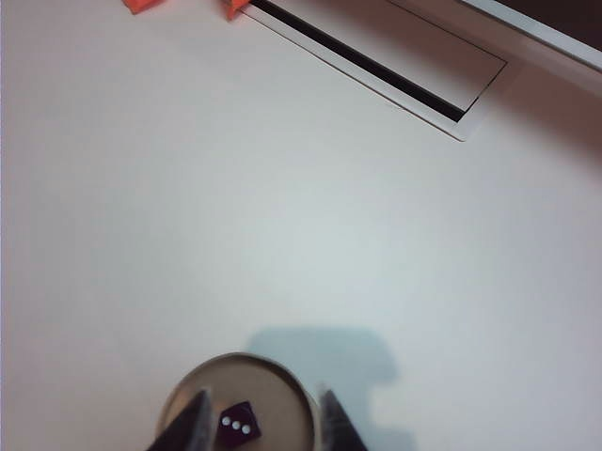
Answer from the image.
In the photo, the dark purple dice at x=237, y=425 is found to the left of the gripper.
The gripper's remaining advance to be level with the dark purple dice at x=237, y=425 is 2.1 cm.
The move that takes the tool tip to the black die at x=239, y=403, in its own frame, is 1.4 cm to the left, 4.4 cm down and 2.8 cm forward.
